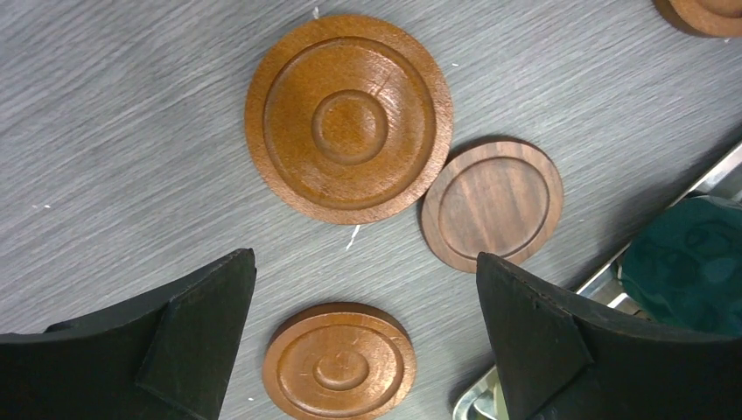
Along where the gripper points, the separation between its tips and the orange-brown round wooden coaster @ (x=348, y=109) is 0.088 meters.
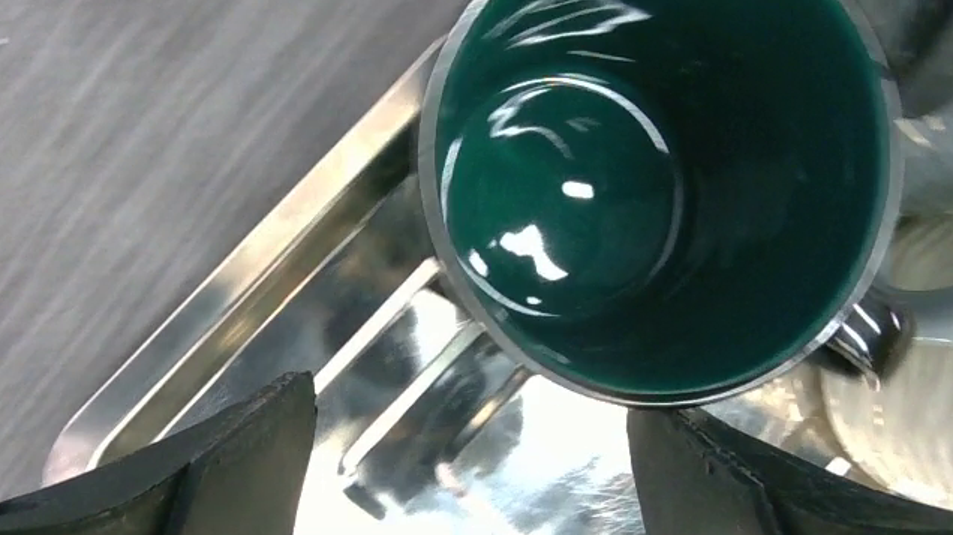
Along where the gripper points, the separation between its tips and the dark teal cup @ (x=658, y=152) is 0.066 meters.
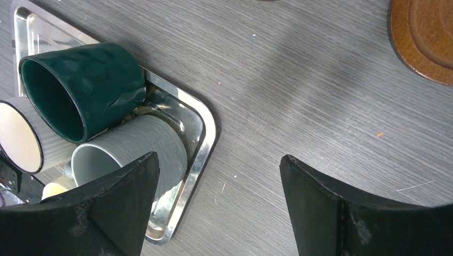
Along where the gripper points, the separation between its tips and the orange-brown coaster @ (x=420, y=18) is 0.074 meters.
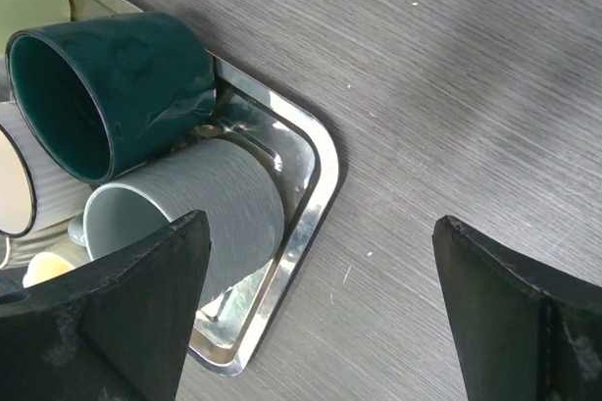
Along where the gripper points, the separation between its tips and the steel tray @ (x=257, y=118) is 0.126 meters.
